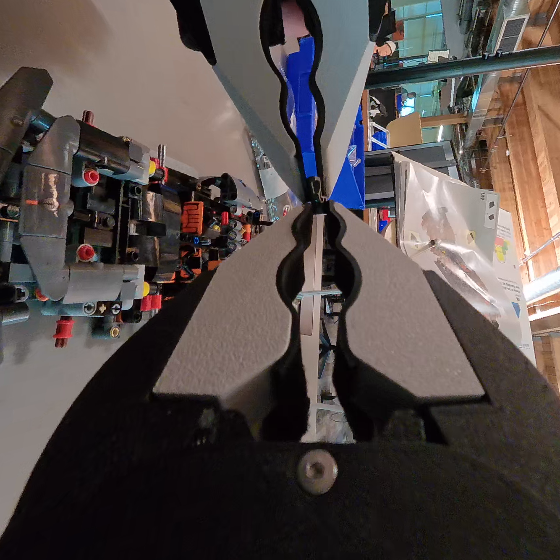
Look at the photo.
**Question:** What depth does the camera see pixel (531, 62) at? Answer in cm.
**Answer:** The camera is separated from pixel (531, 62) by 79.7 centimeters.

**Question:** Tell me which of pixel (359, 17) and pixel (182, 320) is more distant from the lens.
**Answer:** Of the two, pixel (359, 17) and pixel (182, 320), the farther is pixel (359, 17).

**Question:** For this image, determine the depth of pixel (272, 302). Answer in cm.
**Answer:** The camera is separated from pixel (272, 302) by 8.6 centimeters.

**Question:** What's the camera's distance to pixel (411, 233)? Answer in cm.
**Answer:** The estimated depth of pixel (411, 233) from the camera is 42.0 centimeters.

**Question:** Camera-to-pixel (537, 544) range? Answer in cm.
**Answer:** Pixel (537, 544) has a depth from the camera of 4.4 centimeters.

